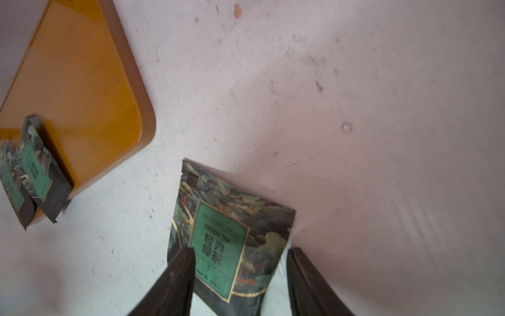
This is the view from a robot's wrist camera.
Tell me how much farther the gripper must advance to line up with the green label at (218, 235). Use a full sentence. -> Looking down the gripper's axis, the fingertips are behind the green label at (218, 235) by 1.6 centimeters.
What forward distance along the gripper's axis separates the fingertips from the green tea bag at (48, 186)? Use a full sentence. -> The approach-axis offset between the TCP and the green tea bag at (48, 186) is 8.3 centimeters.
Side of the green label at (218, 235) with respect to the end effector: left or right? Use a full sentence. -> The side of the gripper that the green label at (218, 235) is on is the left.
Relative to the hand, does the green tea bag at (48, 186) fall on the left or right? Use a full sentence. -> Relative to the end effector, the green tea bag at (48, 186) falls on the left.
